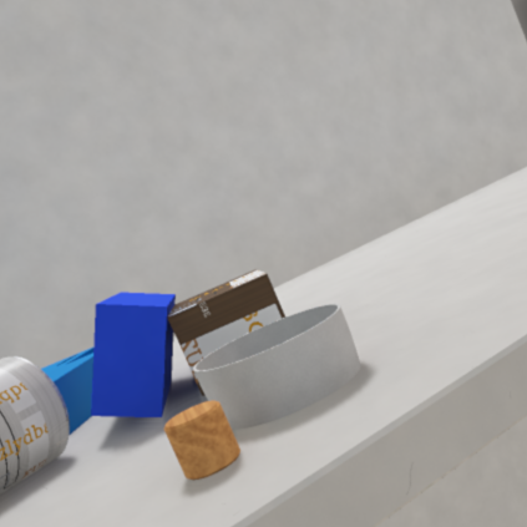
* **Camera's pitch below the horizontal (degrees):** 3
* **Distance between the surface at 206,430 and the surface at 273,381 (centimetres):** 4.8
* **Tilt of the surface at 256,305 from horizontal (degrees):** 90
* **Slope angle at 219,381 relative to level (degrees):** 88
